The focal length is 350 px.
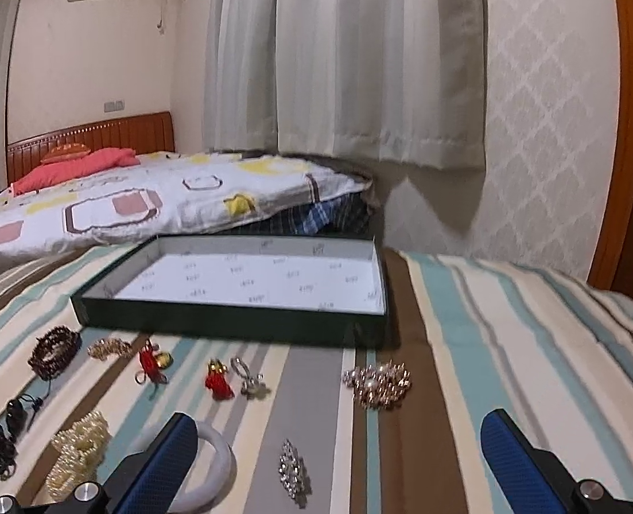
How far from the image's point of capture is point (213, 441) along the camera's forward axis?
186mm

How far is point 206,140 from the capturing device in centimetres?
183.6

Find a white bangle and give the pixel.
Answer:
[214,477]

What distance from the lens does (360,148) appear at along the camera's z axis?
104.6 cm

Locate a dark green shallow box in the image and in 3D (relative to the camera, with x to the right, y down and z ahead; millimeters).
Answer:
(232, 322), at (-74, 55, 297)

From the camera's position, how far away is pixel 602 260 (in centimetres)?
62.2

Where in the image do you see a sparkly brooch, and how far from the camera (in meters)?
(379, 382), 0.236 meters

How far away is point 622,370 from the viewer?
244 mm

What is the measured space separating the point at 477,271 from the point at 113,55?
3.013 meters

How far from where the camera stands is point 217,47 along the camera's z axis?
1.570m

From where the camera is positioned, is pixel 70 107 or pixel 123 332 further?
pixel 70 107

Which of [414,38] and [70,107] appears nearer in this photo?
[414,38]

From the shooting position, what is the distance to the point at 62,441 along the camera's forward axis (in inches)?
6.33

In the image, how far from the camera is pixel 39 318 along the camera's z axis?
13.05 inches

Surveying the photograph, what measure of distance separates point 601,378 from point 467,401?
159mm

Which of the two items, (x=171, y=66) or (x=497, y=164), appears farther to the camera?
(x=171, y=66)

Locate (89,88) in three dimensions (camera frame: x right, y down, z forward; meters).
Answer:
(-1.758, -1.410, 2.098)

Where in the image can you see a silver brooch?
(295, 471)

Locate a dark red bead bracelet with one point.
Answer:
(55, 351)

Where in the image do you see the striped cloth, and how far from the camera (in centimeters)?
[519,357], 27.3 centimeters

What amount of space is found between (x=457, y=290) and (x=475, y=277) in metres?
0.048

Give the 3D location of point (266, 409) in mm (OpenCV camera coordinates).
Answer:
(-35, 103, 223)

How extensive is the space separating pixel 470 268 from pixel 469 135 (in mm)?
499
